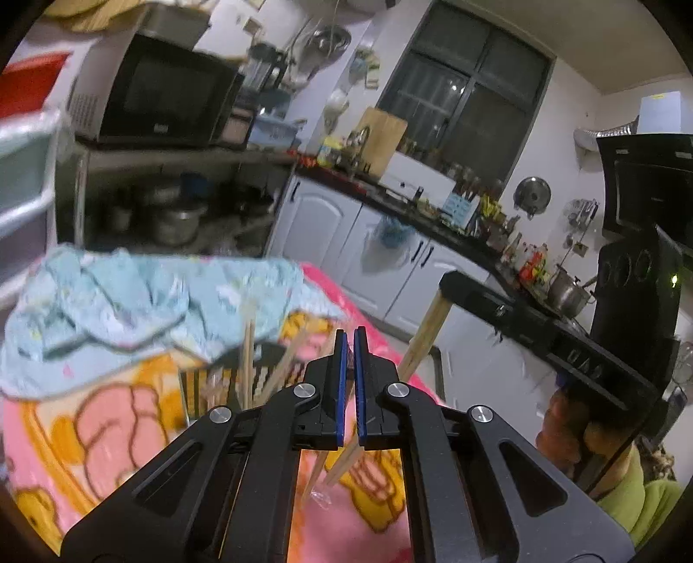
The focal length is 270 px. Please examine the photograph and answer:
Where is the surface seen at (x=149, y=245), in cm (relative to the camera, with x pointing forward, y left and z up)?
(72.3, 66.8, 10.2)

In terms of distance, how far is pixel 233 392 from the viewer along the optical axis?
0.261m

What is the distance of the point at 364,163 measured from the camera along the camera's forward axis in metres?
1.778

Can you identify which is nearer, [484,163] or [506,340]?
[506,340]

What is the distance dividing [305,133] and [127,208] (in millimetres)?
1228

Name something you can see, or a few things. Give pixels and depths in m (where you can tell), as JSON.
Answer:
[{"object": "dark patterned holder", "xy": [219, 386], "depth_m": 0.258}, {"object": "pink cartoon blanket", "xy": [108, 433]}, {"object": "crumpled light blue cloth", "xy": [143, 299], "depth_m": 0.340}]

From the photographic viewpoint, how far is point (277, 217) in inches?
58.76

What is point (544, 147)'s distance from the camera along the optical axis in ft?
4.735

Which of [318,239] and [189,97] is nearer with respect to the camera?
[189,97]

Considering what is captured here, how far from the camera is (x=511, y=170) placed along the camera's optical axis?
1.609 meters

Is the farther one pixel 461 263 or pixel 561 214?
pixel 561 214

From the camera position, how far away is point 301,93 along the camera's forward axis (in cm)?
144.4

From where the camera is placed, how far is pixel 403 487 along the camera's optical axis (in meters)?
0.309

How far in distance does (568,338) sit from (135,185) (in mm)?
1065

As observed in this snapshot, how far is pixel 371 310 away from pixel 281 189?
891 millimetres

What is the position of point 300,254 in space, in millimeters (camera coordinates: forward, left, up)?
(1587, 272, 126)

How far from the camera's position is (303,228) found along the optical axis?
59.71 inches
